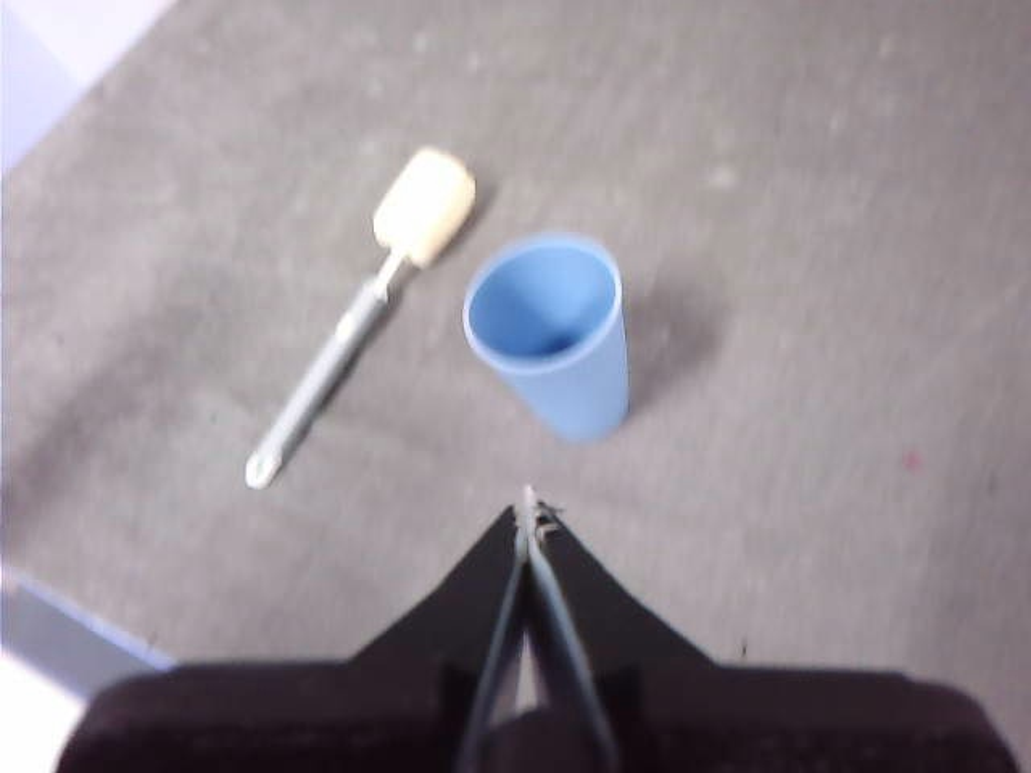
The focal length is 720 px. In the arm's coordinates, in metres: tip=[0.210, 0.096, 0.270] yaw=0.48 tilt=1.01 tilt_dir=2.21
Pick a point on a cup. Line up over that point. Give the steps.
Cup: pixel (542, 314)
Spot straight below the gripper: (653, 757)
Gap right in the image ~ -0.038 m
Gap up in the image ~ 0.222 m
Image right, in the arm's axes = (cos(yaw), sin(yaw)) = (cos(0.48), sin(0.48)) = (0.887, 0.462)
Image up, in the arm's axes = (-sin(yaw), cos(yaw)) = (-0.462, 0.887)
Move = gap right * image right + gap up * image up = -0.038 * (0.887, 0.462) + 0.222 * (-0.462, 0.887) = (-0.136, 0.179) m
Target = tip + move = (0.210, 0.096) + (-0.136, 0.179) = (0.074, 0.275) m
Distance to move = sqrt((-0.136)**2 + 0.179**2) = 0.225 m
Already lined up (within 0.02 m)? 0.225 >= 0.02, so no
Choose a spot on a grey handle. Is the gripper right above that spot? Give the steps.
Grey handle: pixel (366, 306)
Spot straight below the gripper: (653, 757)
Gap right in the image ~ -0.176 m
Gap up in the image ~ 0.289 m
Image right, in the arm's axes = (cos(yaw), sin(yaw)) = (cos(0.48), sin(0.48)) = (0.887, 0.462)
Image up, in the arm's axes = (-sin(yaw), cos(yaw)) = (-0.462, 0.887)
Move = gap right * image right + gap up * image up = -0.176 * (0.887, 0.462) + 0.289 * (-0.462, 0.887) = (-0.290, 0.175) m
Target = tip + move = (0.210, 0.096) + (-0.290, 0.175) = (-0.080, 0.271) m
Distance to move = sqrt((-0.290)**2 + 0.175**2) = 0.339 m
Lined up (within 0.02 m)? 0.339 >= 0.02, so no
